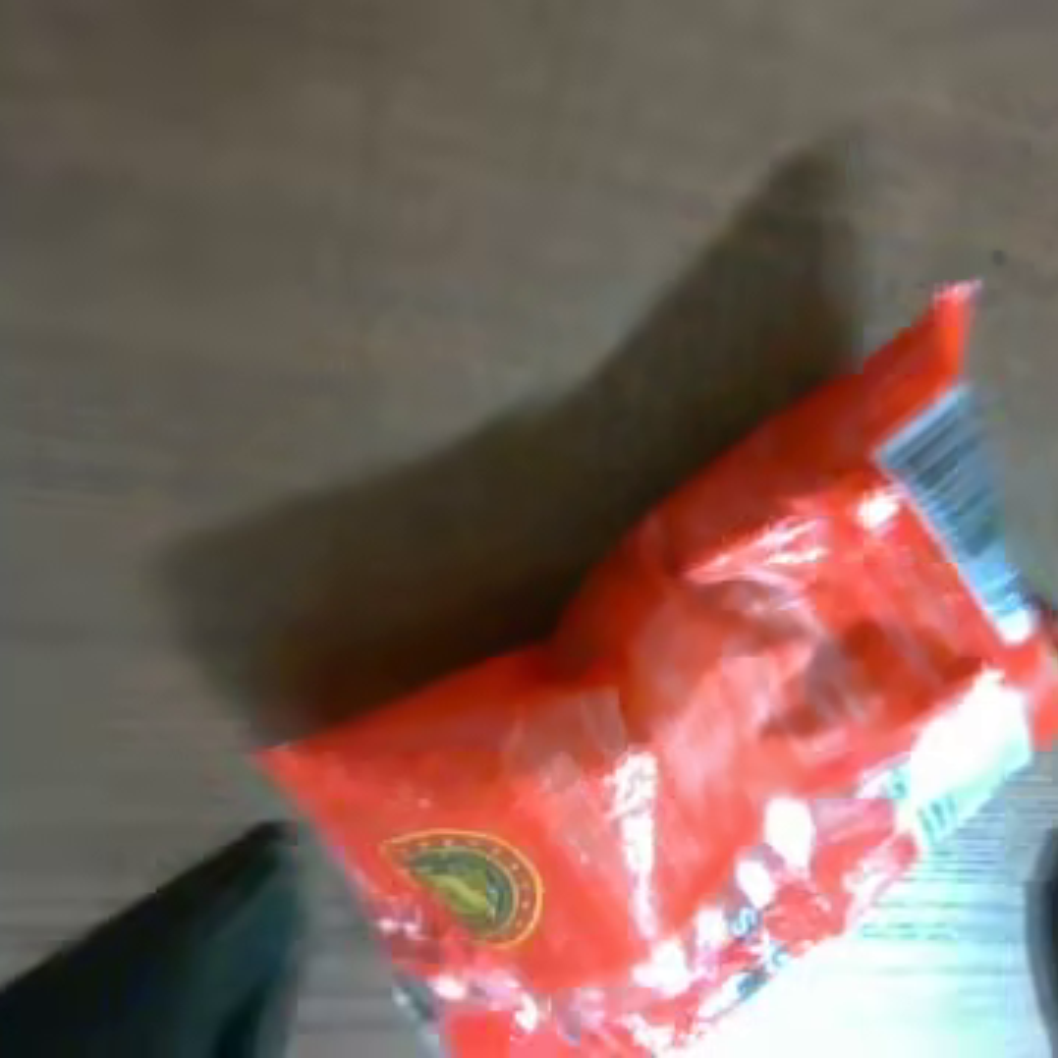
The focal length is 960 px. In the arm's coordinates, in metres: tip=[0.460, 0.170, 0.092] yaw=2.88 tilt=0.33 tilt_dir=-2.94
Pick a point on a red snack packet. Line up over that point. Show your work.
Red snack packet: at (632, 808)
Where the gripper would land: (522, 574)
Offset right in the picture ≈ 0.013 m
Offset up in the picture ≈ -0.033 m
Picture right, in the arm's axes = (cos(yaw), sin(yaw)) = (cos(2.88), sin(2.88)) = (-0.966, 0.259)
Picture up, in the arm's axes = (-sin(yaw), cos(yaw)) = (-0.259, -0.966)
Move = offset right * picture right + offset up * picture up = 0.013 * (-0.966, 0.259) + (-0.033) * (-0.259, -0.966) = (-0.004, 0.035) m
New position = tip + move = (0.460, 0.170) + (-0.004, 0.035) = (0.456, 0.205) m
Length of the move = sqrt((-0.004)^2 + 0.035^2) = 0.035 m
Lined up before the move (within 0.02 m)? 0.035 >= 0.02, so no
